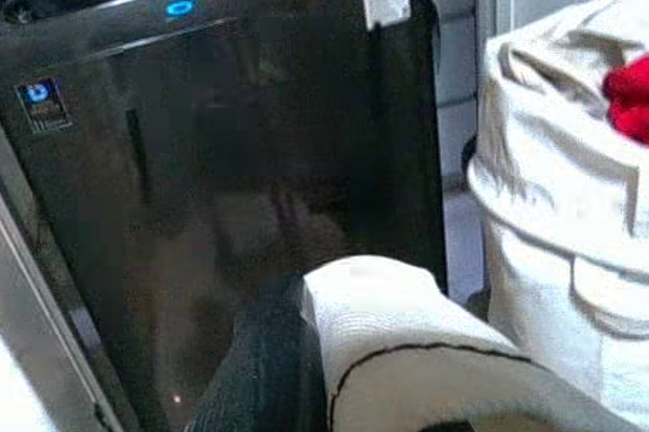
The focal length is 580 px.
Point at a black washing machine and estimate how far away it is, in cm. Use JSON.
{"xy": [207, 80], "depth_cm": 64.9}
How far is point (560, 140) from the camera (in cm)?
38.4
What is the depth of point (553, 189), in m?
0.397
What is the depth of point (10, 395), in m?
0.621
